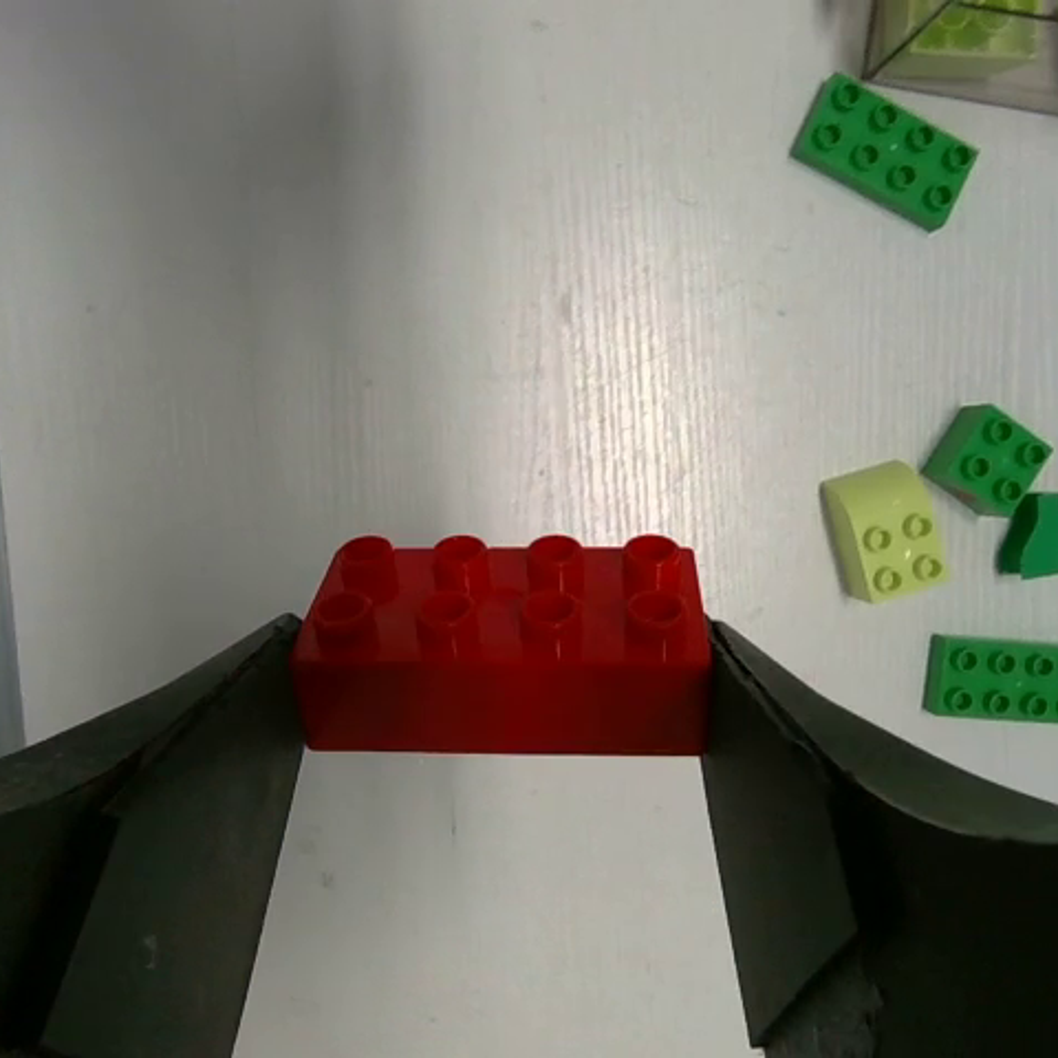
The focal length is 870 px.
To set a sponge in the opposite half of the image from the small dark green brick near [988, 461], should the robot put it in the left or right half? left
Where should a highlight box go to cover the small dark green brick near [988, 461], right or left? right
